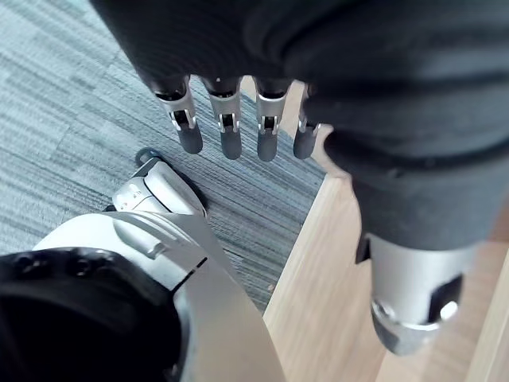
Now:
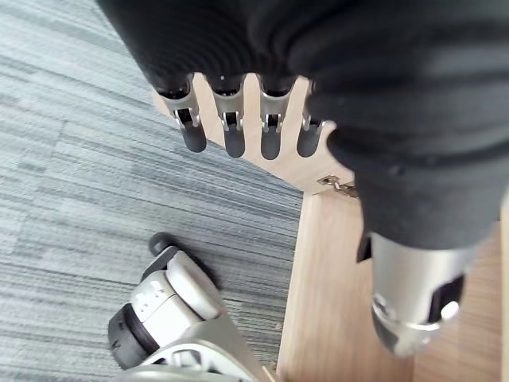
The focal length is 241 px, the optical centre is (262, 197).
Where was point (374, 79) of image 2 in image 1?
on the gripper
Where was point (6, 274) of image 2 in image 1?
[40, 178]
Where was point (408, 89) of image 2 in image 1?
on the gripper
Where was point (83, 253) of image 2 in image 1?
[112, 176]
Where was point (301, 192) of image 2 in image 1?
[324, 173]
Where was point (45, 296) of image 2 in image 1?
[71, 206]
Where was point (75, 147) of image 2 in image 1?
[125, 74]
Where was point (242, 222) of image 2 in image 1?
[260, 186]
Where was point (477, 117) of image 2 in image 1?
on the gripper
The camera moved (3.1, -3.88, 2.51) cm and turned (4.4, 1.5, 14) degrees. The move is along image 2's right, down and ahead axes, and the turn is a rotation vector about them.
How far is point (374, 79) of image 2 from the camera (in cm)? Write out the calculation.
In image 1: it moves with the camera, so can't triangulate
Depth ≈ 4.6 cm
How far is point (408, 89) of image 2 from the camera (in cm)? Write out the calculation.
In image 1: it moves with the camera, so can't triangulate
Depth ≈ 4.3 cm
